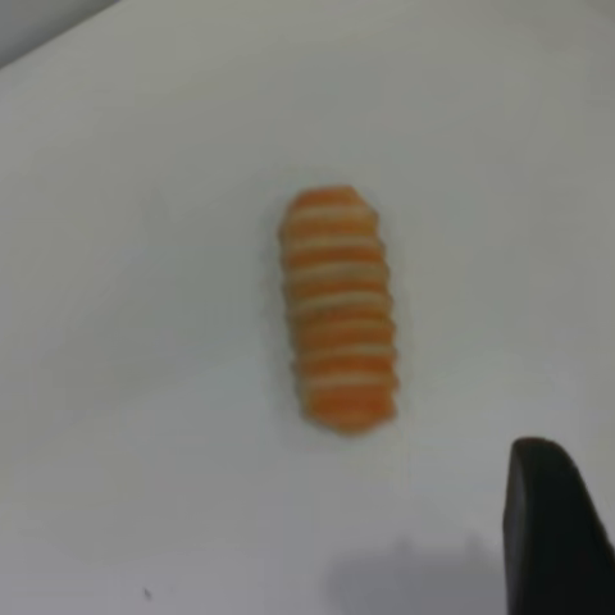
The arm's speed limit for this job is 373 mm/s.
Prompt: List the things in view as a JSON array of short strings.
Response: ["orange striped ridged object", "light grey or white surface", "dark rounded gripper finger"]

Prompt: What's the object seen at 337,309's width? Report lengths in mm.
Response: 64 mm

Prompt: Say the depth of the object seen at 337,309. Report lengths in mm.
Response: 444 mm

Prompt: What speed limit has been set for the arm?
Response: The arm's speed limit is 373 mm/s.

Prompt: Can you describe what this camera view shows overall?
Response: An orange, ridged, oblong object with pale stripes lies on a plain, light grey or white surface. A dark, rounded shape, probably part of the gripper, comes in at the lower right, and there is a soft shadow near the bottom. The picture is a little blurry.

